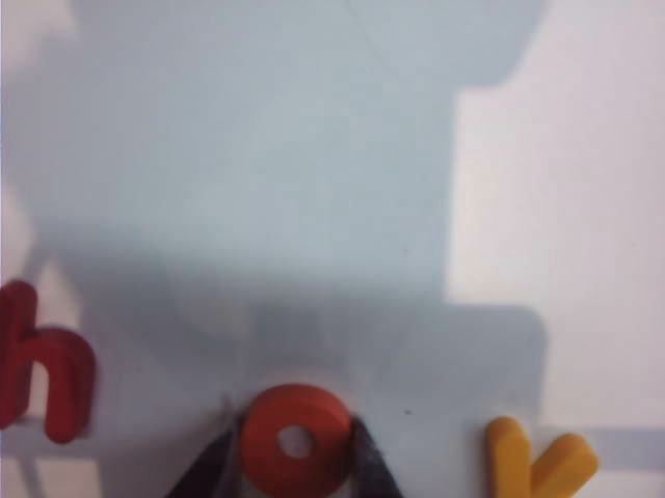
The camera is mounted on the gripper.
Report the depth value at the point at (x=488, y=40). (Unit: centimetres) 8.4 cm
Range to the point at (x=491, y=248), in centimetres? 9.2 cm
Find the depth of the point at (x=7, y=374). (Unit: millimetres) 97 mm
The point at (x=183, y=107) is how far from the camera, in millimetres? 88 mm
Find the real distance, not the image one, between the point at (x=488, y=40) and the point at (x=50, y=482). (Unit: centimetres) 13.1 cm
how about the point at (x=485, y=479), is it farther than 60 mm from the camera yep
